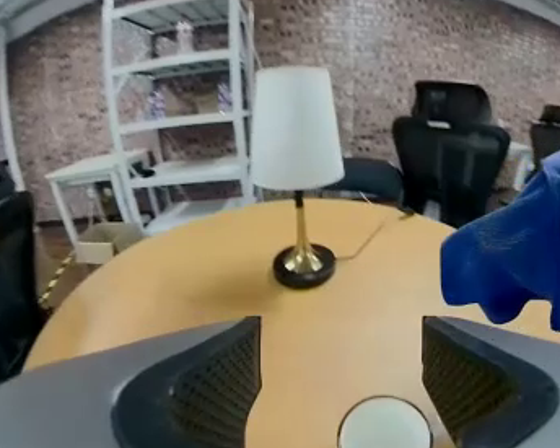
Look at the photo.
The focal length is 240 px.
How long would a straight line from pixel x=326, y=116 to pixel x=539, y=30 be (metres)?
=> Estimated: 3.596 m.
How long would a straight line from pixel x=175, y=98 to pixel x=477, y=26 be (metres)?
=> Estimated: 3.017 m.
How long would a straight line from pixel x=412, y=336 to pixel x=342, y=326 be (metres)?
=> Estimated: 0.111 m.
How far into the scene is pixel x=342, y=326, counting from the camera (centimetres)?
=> Approximately 37.2 cm.
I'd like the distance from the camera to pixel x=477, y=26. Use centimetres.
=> 147.5 cm from the camera.
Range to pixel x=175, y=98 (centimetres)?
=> 200.6 cm, roughly.
